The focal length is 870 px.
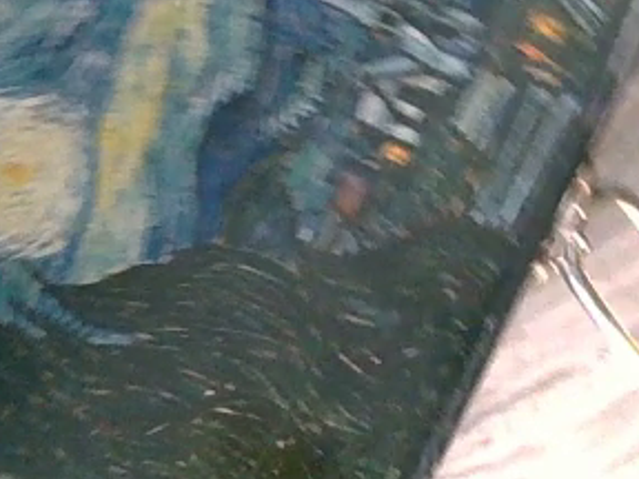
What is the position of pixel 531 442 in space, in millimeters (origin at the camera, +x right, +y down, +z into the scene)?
(52, 50, 218)

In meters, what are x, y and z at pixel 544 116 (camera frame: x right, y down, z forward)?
(0.037, -0.020, 0.143)

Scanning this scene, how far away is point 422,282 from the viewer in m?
0.143

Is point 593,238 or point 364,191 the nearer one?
point 364,191

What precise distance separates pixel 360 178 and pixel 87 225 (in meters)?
0.049

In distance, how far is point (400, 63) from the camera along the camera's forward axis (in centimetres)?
14.7

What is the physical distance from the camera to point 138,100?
0.508 feet

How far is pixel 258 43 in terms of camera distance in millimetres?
152

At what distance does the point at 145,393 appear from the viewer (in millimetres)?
149

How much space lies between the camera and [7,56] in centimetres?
16.0

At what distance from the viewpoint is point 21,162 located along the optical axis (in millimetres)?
157

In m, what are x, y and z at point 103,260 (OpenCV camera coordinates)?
(-0.038, 0.004, 0.153)

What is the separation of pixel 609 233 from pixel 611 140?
24 mm

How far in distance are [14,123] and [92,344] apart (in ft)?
0.144

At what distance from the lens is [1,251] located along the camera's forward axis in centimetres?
15.6

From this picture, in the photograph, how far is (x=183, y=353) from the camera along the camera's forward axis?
5.86 inches

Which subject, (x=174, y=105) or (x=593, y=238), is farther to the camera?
(x=593, y=238)

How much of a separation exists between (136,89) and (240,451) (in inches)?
2.60

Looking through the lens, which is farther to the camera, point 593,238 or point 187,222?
point 593,238

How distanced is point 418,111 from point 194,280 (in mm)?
48
